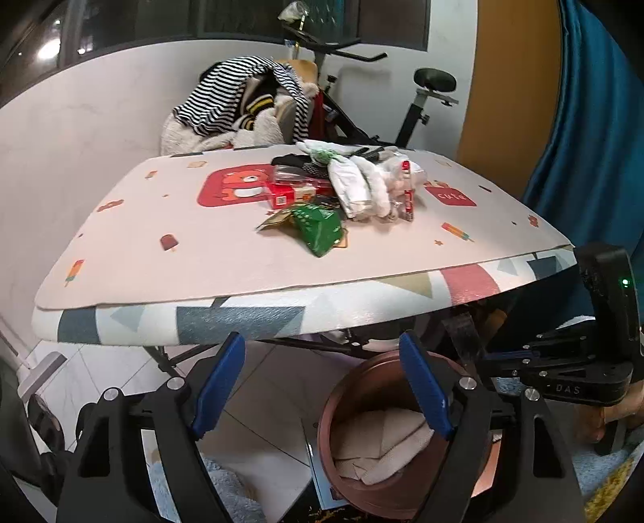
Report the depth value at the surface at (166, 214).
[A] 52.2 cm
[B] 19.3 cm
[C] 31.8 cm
C
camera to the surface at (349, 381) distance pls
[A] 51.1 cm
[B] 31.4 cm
B
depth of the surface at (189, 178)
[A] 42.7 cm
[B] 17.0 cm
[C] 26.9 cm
A
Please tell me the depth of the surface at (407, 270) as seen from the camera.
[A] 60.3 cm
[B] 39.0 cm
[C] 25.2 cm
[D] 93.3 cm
C
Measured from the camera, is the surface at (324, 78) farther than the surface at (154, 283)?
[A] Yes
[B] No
A
